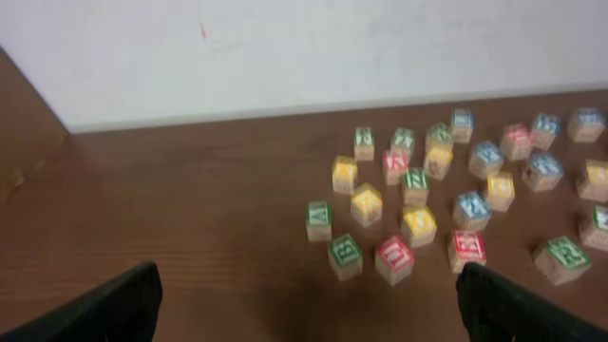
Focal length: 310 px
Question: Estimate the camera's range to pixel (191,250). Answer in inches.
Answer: 15.8 inches.

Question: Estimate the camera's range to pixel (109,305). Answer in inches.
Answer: 2.9 inches.

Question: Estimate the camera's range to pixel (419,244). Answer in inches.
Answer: 14.5 inches.

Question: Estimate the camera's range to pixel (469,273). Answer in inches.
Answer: 3.4 inches.

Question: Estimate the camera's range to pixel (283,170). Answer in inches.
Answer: 19.3 inches.

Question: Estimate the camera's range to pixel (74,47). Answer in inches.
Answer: 20.5 inches.

